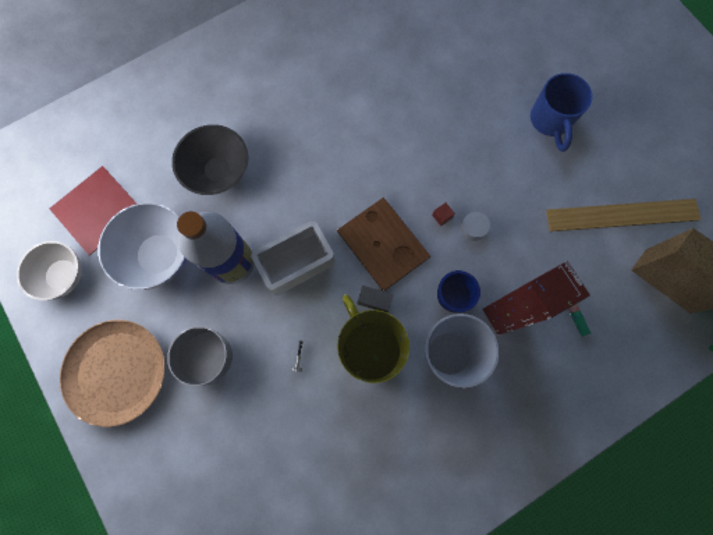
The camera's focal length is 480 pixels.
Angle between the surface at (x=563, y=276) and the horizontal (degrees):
0°
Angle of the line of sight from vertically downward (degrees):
13°
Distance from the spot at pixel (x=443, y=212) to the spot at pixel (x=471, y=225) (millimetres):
45 mm
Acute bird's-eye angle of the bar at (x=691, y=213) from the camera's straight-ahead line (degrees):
88°
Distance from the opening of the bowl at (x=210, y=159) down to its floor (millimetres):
36 mm
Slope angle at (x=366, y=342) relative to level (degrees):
0°
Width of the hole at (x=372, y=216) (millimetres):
19 mm
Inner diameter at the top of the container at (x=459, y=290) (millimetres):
51 mm
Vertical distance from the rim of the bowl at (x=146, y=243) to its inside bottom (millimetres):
49 mm
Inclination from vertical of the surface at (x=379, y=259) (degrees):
90°
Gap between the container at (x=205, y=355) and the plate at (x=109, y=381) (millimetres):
16 mm
